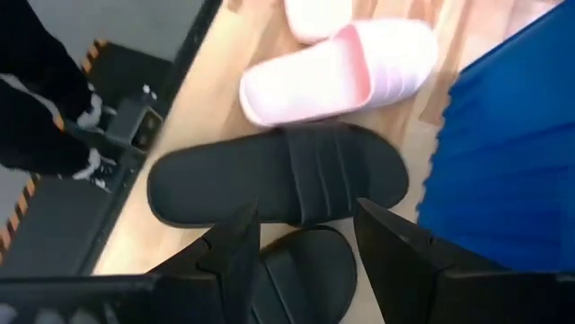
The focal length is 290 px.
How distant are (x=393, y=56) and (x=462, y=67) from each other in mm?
133

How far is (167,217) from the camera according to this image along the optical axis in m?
0.297

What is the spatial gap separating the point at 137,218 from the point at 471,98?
391 millimetres

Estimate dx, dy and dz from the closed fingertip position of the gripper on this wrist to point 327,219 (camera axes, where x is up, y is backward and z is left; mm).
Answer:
(-37, -168, -28)

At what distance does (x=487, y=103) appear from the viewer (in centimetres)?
29.2

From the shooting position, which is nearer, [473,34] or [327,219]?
[327,219]

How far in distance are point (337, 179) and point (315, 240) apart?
6.6 cm

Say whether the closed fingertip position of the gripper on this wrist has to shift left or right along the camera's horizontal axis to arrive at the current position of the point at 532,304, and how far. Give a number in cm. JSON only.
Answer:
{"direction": "right", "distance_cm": 2.4}

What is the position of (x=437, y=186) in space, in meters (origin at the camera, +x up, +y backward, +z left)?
(-0.030, -0.327, -0.170)

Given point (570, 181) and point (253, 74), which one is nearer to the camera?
point (570, 181)

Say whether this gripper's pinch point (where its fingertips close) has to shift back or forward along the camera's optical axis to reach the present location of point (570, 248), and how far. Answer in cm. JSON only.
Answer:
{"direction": "forward", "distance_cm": 5.5}

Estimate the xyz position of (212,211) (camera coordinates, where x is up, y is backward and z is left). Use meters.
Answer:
(-0.053, -0.300, 0.076)

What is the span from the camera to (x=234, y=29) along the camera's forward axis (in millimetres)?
363

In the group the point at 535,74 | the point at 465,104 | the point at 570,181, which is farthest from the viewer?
the point at 465,104

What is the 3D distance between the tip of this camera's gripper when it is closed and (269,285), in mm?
176

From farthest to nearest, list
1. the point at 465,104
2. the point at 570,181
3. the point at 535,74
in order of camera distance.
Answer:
the point at 465,104, the point at 535,74, the point at 570,181

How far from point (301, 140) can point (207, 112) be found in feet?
0.407

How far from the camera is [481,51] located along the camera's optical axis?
39.1 centimetres

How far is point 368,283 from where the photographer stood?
0.324 metres

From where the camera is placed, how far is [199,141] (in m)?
0.332

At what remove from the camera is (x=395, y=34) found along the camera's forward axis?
0.330 m

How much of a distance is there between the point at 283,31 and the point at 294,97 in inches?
3.86

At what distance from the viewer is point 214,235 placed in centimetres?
7.3

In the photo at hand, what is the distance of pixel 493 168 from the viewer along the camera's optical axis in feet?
0.818

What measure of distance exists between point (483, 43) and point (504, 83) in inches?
6.13

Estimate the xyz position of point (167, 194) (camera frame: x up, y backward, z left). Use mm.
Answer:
(-35, -300, 122)

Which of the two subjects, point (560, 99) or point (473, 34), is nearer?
point (560, 99)
